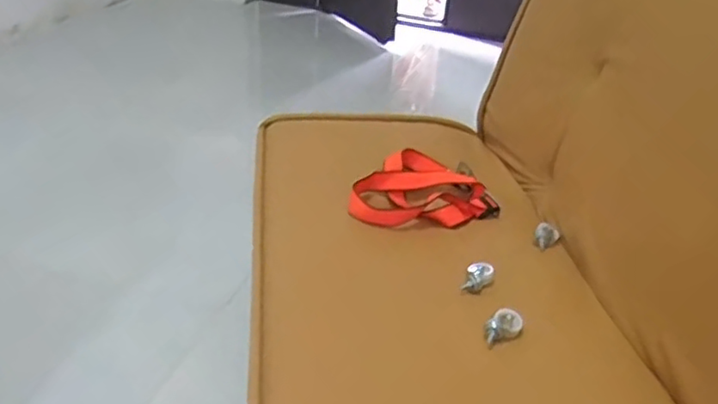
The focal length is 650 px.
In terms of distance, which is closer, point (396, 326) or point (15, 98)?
point (396, 326)

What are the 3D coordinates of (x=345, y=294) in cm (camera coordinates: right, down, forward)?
(-1.7, 12.5, 88.2)

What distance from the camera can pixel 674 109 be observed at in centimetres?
86.0

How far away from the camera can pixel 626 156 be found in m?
0.939

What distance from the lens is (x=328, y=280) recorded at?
2.996 feet

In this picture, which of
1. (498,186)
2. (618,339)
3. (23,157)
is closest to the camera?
(618,339)

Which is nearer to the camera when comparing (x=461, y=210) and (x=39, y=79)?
(x=461, y=210)

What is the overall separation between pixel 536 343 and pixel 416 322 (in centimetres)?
15.8

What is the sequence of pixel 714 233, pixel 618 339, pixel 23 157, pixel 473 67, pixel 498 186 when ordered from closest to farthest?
pixel 714 233
pixel 618 339
pixel 498 186
pixel 473 67
pixel 23 157

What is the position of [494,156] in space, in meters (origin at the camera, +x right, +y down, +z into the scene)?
(0.272, -0.092, 1.272)

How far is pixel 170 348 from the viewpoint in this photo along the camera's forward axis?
1.231m

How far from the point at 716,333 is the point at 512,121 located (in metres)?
0.620

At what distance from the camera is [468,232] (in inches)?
41.11

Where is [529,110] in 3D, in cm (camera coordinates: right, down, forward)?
(32.8, -17.6, 121.9)

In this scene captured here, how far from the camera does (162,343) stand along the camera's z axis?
4.063 ft

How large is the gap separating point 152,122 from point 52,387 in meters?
1.740

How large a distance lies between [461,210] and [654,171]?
1.030 ft

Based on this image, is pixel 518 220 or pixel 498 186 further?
pixel 498 186

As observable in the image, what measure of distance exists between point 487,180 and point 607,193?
327 mm

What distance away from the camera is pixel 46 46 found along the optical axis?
2.668 metres

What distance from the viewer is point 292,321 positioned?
855 millimetres

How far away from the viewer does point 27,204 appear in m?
2.426

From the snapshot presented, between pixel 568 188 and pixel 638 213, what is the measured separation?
179 mm
